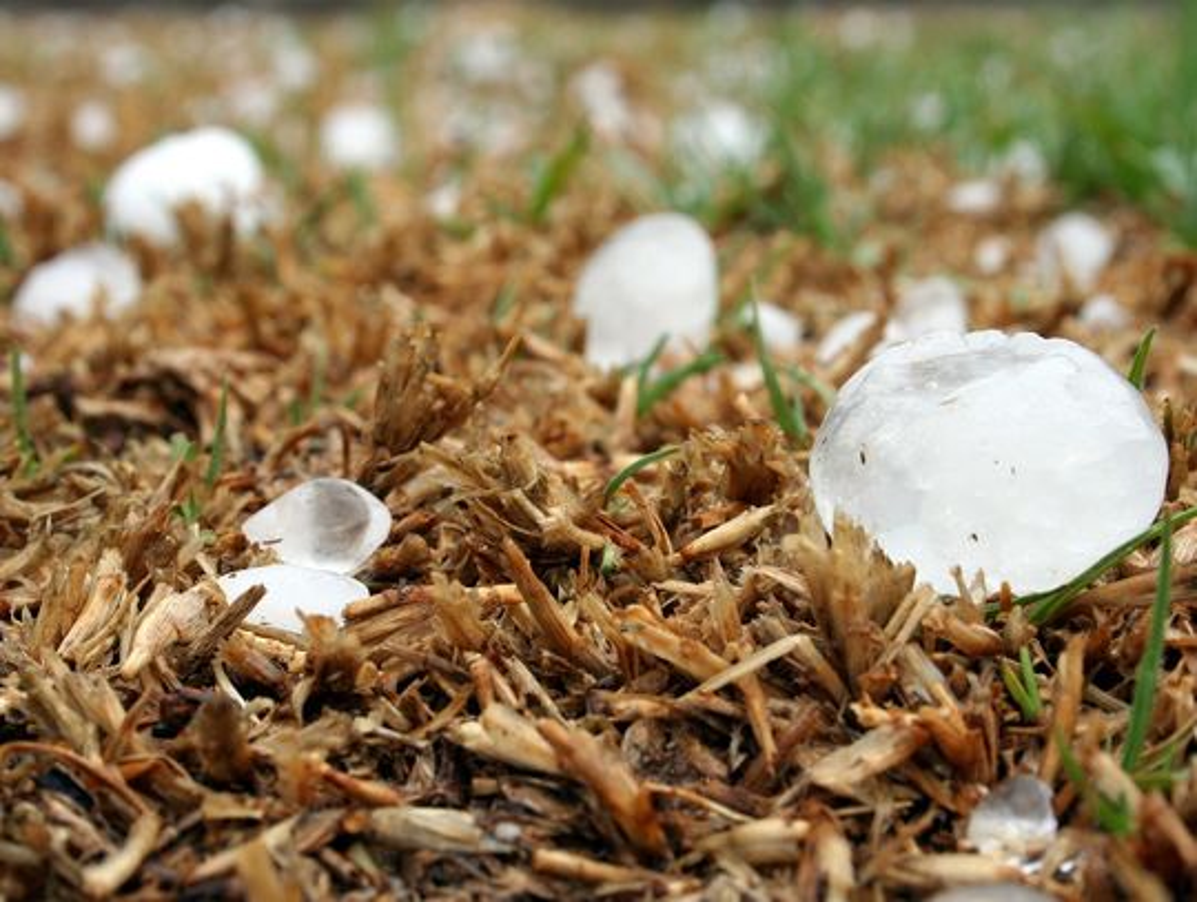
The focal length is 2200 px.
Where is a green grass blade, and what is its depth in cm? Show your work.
Pixel: (1151, 657)
Edge pixels: (1131, 772), (1171, 519)
Apparent span = sqrt((1171 - 1131)**2 + (772 - 519)**2) = 256 px
Actual span ~ 2.7 cm
Distance from the camera = focal length * actual span / apparent span = 2200 * 2.7 / 256 = 23.2 cm
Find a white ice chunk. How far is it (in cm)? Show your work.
Pixel: (989, 457)
Edge pixels: (816, 448), (1167, 470)
Apparent span = sqrt((1167 - 816)**2 + (470 - 448)**2) = 352 px
Actual span ~ 4.1 cm
Distance from the camera = focal length * actual span / apparent span = 2200 * 4.1 / 352 = 25.6 cm
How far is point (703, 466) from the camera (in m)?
0.298
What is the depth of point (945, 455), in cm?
25.6
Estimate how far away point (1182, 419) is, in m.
0.292
